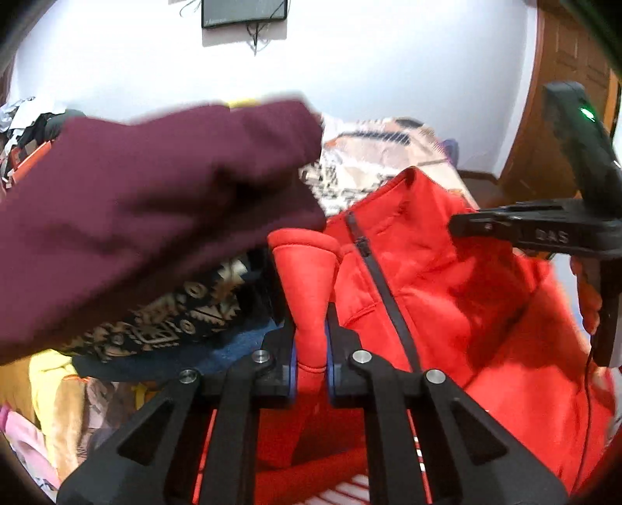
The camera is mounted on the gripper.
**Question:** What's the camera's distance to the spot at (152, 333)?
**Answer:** ~137 mm

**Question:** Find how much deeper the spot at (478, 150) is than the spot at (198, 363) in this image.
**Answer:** ~1312 mm

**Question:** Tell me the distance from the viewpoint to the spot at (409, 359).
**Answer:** ~157 mm

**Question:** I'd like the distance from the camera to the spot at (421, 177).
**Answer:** ~193 mm

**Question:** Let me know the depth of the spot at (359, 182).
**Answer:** ~447 mm

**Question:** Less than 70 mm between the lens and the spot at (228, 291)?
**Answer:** No

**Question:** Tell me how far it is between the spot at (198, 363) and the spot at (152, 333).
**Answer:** ~41 mm

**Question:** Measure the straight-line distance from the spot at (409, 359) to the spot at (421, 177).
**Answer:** ~154 mm

